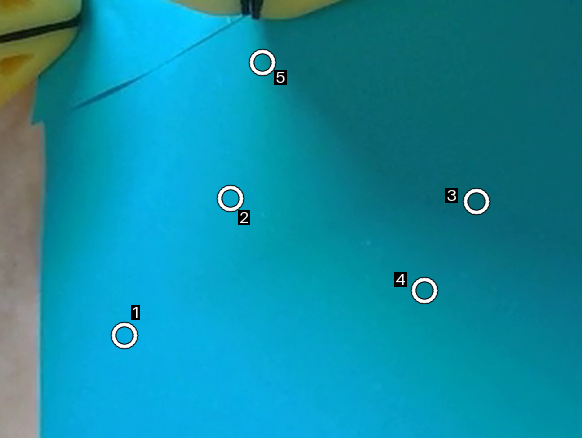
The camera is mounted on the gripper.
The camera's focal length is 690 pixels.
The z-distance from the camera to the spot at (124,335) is 10.0 cm.
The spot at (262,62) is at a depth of 9.4 cm.
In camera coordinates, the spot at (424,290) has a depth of 7.2 cm.
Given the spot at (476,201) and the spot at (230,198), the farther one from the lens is the spot at (230,198).
